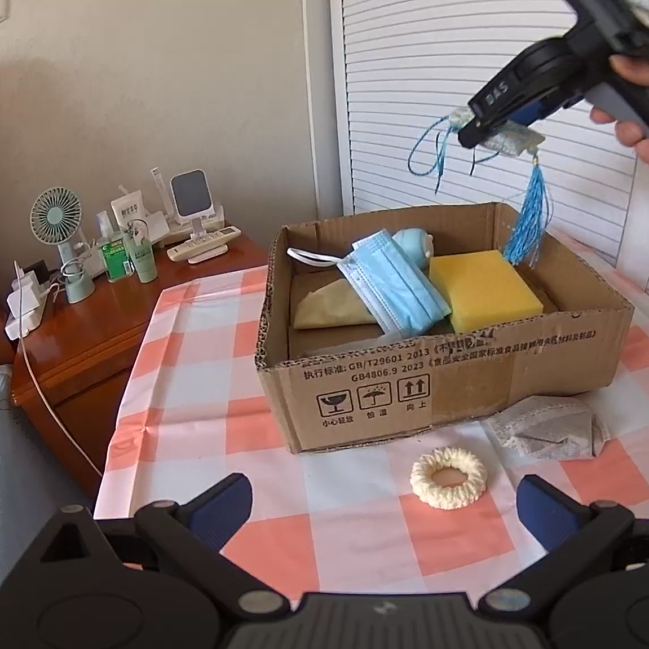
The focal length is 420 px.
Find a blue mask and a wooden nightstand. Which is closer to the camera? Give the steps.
Blue mask: at (393, 288), depth ≈ 31.1 cm
Wooden nightstand: at (83, 349), depth ≈ 47.4 cm
Comparison: 31.1 < 47.4
Closer to the camera: blue mask
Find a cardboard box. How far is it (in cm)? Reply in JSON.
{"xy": [349, 398], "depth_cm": 24.5}
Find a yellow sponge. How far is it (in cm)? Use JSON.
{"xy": [484, 291], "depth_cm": 32.4}
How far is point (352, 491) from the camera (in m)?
0.25
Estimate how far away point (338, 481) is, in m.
0.26
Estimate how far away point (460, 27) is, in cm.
49.9
